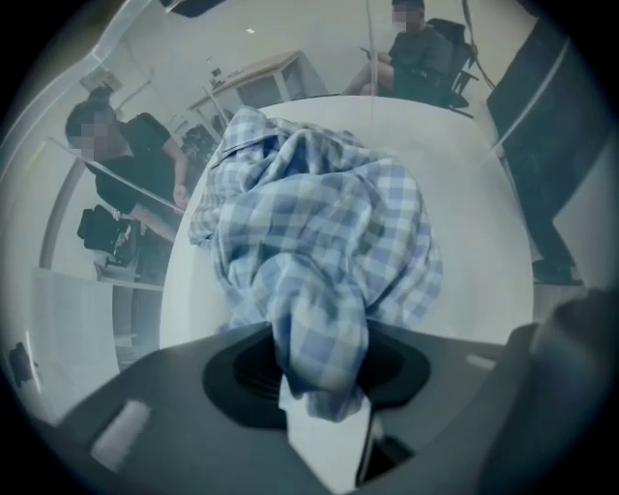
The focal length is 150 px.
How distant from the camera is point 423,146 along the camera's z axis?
0.369 metres

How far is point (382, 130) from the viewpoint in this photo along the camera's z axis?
417 mm

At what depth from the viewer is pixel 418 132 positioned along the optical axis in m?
0.388

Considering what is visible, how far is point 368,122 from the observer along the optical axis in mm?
439

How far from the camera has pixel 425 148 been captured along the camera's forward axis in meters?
0.366

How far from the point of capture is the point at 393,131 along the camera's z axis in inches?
16.06

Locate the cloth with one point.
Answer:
[309,233]
